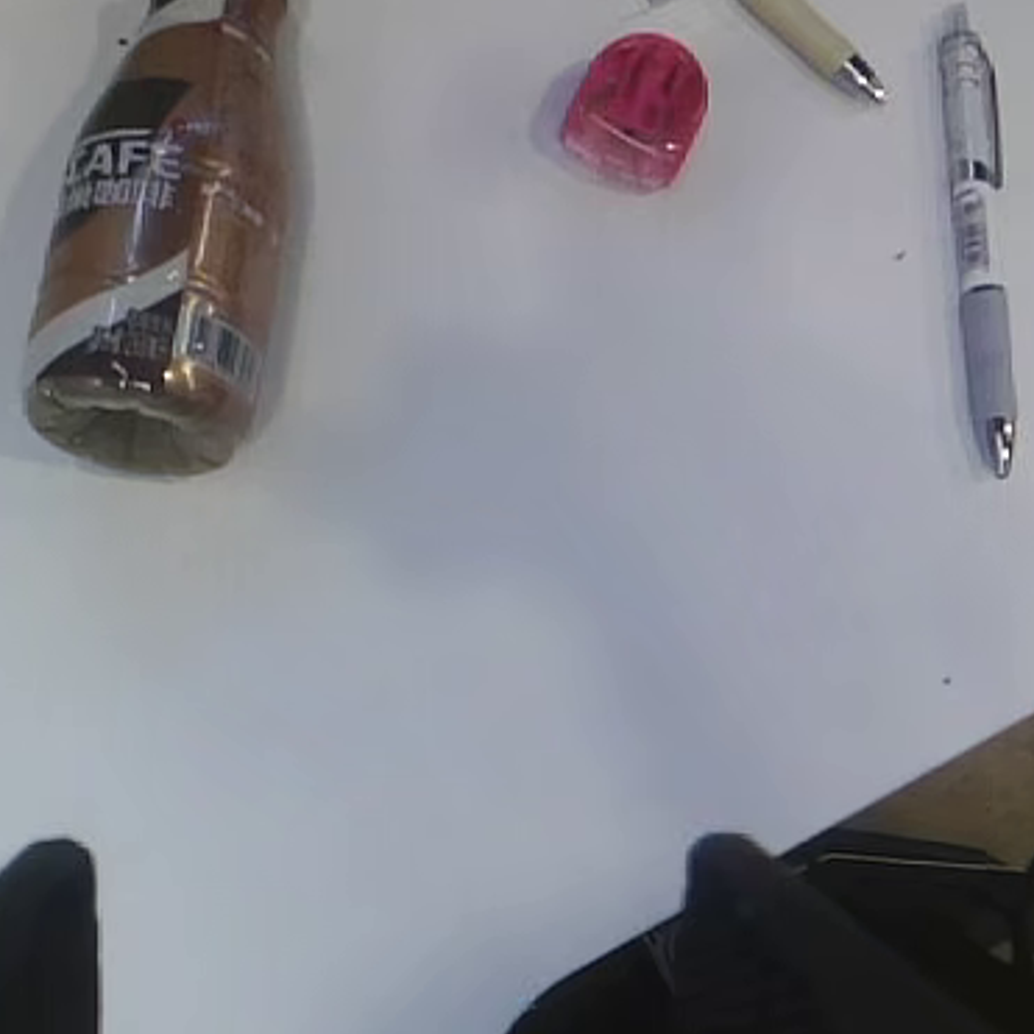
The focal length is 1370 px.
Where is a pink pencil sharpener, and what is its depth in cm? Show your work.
Position in the image: (636, 110)
Opposite edges: (582, 82), (694, 138)
Size in the image = √((694 - 582)² + (138 - 82)²) = 125 px
Actual size ≈ 3.6 cm
Distance = focal length × actual size / size in the image = 1370 × 3.6 / 125 = 39.5 cm
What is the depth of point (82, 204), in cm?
33.4
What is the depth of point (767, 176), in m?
0.41
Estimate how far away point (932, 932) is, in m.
0.90
